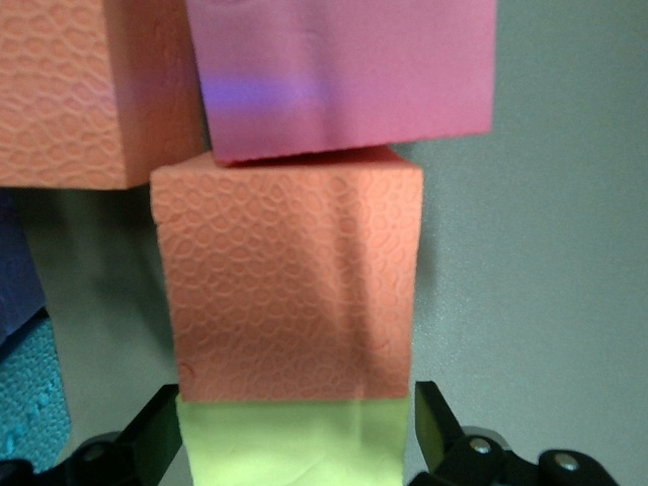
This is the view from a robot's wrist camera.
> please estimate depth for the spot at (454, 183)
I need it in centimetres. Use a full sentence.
The camera sees the spot at (454, 183) at a depth of 14.8 cm.
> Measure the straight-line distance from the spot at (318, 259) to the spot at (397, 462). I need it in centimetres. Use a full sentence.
The Euclidean distance from the spot at (318, 259) to the spot at (397, 462) measures 6.8 cm.
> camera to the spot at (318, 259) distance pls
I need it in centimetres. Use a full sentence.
Along the camera's viewing axis, the spot at (318, 259) is 9.2 cm out.
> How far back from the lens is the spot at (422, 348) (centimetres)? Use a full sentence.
The estimated depth of the spot at (422, 348) from the camera is 16.9 cm.
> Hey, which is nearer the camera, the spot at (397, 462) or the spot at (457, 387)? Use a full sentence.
In the depth comparison of the spot at (397, 462) and the spot at (457, 387), the closer one is the spot at (397, 462).
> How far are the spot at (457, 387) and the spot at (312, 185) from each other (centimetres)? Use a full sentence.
Measured in 3D, the distance from the spot at (457, 387) to the spot at (312, 185) is 13.3 cm.
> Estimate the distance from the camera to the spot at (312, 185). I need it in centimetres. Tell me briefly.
The spot at (312, 185) is at a depth of 8.7 cm.
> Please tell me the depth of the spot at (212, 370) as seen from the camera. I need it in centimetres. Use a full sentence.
The spot at (212, 370) appears at a camera distance of 10.0 cm.
